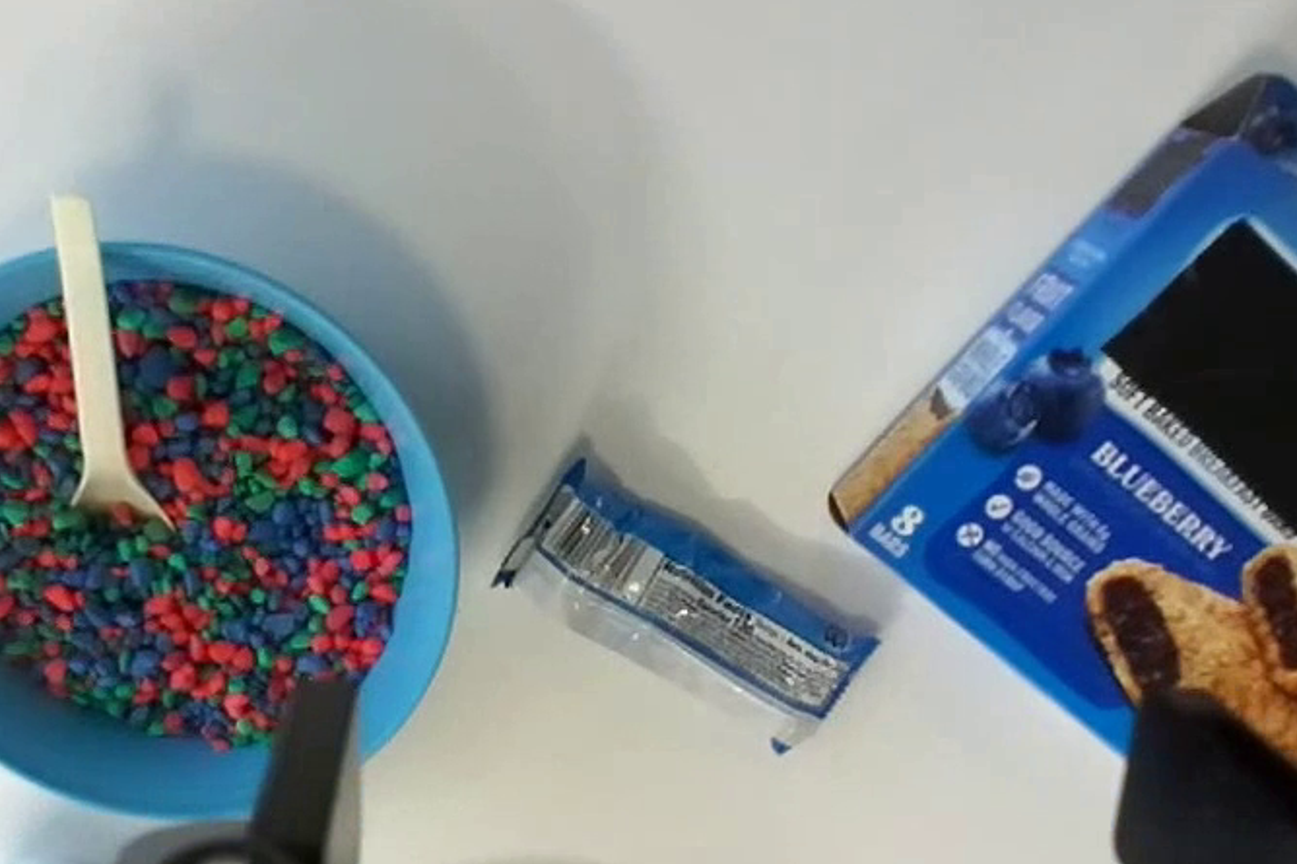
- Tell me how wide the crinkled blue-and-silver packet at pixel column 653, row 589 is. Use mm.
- Around 45 millimetres across.
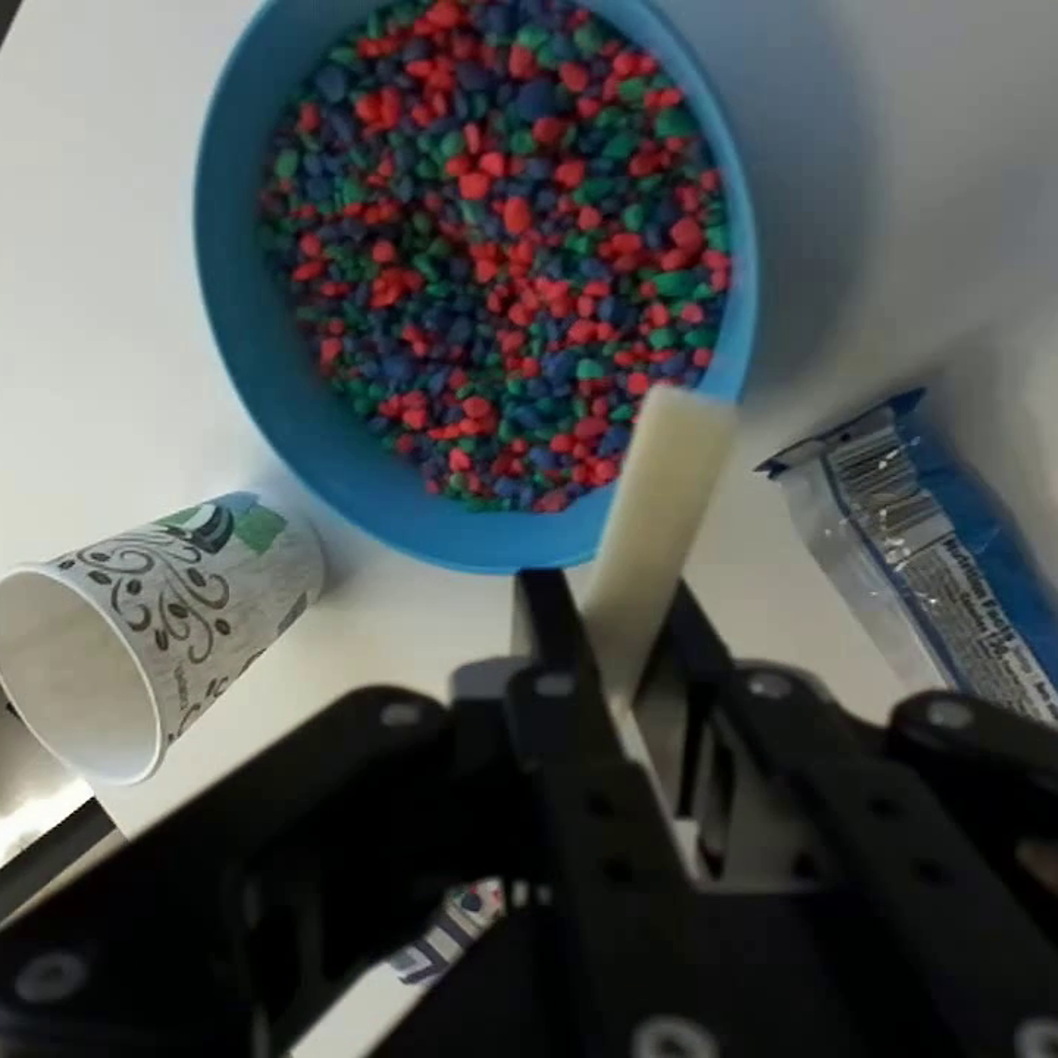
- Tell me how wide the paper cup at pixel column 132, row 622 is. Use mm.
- Around 72 millimetres across.
